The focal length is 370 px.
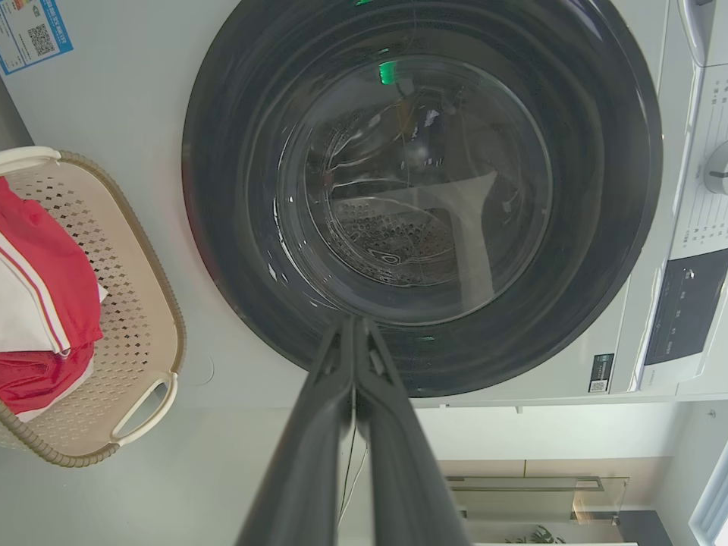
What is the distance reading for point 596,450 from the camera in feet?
9.95

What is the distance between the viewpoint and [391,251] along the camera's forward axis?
0.47m

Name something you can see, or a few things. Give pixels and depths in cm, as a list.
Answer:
- washing machine door (421, 189): 43.9 cm

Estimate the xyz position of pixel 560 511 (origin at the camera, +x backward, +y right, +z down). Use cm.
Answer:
(-309.5, 173.6, 210.1)

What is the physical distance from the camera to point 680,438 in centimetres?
266.9

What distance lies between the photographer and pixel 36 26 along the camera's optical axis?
0.37 meters

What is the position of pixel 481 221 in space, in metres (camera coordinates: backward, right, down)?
(-0.432, 0.136, -0.059)

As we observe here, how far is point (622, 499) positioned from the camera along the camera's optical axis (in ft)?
9.77

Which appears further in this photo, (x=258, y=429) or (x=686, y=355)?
(x=258, y=429)

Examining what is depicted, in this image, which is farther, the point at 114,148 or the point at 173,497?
the point at 173,497

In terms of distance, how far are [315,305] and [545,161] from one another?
0.984 ft

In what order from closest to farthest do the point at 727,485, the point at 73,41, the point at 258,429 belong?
1. the point at 73,41
2. the point at 258,429
3. the point at 727,485

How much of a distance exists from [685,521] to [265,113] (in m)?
3.76

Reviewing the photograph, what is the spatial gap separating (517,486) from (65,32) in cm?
407.0

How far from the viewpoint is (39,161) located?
32.5cm

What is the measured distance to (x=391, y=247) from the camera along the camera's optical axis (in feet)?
1.54

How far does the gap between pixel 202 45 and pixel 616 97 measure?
38.1 centimetres

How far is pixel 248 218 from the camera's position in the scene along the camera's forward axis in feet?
1.31
